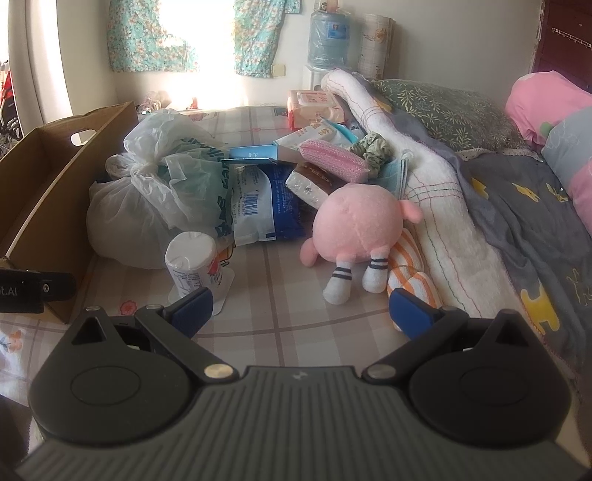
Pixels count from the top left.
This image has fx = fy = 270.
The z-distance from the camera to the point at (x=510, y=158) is 52.9 centimetres.
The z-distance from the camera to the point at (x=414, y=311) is 10.4 centimetres.
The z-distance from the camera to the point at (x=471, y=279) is 24.9 centimetres.
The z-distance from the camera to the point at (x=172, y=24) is 133.7 centimetres.
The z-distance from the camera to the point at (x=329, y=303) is 27.6 centimetres.
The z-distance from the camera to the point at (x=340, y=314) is 26.7 centimetres.
